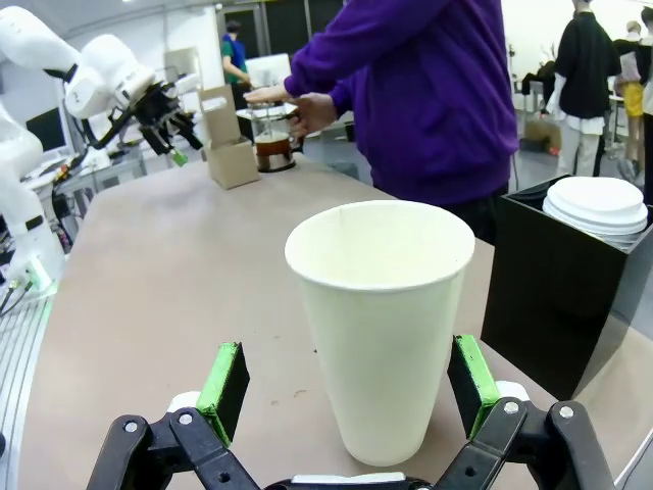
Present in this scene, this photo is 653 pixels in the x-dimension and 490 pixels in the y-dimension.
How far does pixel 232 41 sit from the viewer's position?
12.532ft

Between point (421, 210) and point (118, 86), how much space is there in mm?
679

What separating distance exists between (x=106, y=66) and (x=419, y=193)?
0.675 metres

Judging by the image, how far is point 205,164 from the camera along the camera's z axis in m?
1.024

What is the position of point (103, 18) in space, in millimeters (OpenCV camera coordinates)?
(-3344, -3512, 4038)

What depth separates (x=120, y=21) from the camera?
4.183 m

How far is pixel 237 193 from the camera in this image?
75.7 centimetres

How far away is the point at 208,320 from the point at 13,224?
720mm

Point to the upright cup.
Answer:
(380, 327)

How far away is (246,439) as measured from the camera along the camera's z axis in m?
0.257

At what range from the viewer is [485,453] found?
2.82 inches

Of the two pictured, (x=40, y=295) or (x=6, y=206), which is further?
(x=40, y=295)

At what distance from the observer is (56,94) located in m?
4.089

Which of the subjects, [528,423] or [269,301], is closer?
[528,423]

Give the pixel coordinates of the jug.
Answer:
(272,127)

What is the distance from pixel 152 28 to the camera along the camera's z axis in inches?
174.51

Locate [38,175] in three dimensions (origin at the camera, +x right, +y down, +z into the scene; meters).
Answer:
(-2.136, -0.578, 2.119)

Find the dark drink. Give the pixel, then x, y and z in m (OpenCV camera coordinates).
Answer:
(272, 155), at (-0.126, -0.230, 0.853)

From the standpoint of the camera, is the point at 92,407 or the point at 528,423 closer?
the point at 528,423

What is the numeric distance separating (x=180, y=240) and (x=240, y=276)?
0.186m
